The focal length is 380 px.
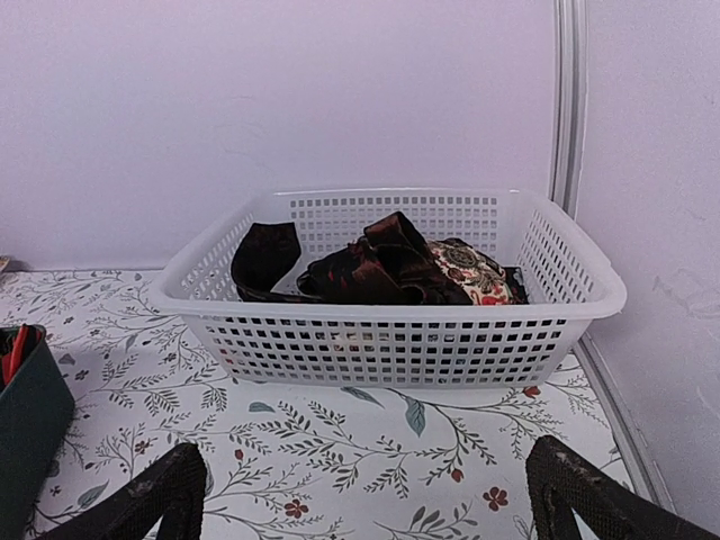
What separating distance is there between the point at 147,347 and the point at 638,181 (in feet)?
1.701

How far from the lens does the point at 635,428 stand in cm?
23.8

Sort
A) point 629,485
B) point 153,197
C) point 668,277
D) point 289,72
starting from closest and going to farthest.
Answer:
point 629,485 → point 668,277 → point 289,72 → point 153,197

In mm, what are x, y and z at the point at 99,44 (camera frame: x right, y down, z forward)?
(-377, -320, 396)

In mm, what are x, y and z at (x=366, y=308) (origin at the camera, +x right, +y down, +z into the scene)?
(2, 24, 219)

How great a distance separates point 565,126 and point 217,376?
0.465 meters

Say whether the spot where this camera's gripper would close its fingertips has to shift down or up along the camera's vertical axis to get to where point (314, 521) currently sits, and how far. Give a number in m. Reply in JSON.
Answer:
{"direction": "down", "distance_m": 0.104}

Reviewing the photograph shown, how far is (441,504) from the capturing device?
205 millimetres

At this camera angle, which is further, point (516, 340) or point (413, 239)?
point (413, 239)

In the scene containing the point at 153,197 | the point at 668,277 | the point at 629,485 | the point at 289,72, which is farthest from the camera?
the point at 153,197

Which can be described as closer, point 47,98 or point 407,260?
point 407,260

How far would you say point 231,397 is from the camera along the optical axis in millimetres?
298

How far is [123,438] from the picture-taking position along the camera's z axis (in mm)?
252

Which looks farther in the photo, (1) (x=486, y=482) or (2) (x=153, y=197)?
(2) (x=153, y=197)

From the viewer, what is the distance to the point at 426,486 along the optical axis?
21.7 cm

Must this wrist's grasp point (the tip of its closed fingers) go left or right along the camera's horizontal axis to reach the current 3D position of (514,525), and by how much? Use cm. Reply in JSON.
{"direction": "right", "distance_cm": 9.1}

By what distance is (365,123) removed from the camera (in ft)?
1.420

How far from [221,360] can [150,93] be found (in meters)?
0.382

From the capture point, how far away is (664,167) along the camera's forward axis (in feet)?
0.802

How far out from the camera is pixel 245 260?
36.5 centimetres

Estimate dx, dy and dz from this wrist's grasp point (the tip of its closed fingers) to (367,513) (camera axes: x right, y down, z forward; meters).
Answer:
(0.002, 0.099, 0.110)

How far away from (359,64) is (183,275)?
30.0 cm

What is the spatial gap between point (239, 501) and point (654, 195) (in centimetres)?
40.5

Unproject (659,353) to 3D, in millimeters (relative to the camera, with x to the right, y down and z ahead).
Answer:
(258, 75, 257)

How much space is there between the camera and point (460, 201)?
0.433m

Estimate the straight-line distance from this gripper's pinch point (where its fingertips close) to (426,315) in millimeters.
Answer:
124

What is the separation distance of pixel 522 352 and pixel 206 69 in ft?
1.527
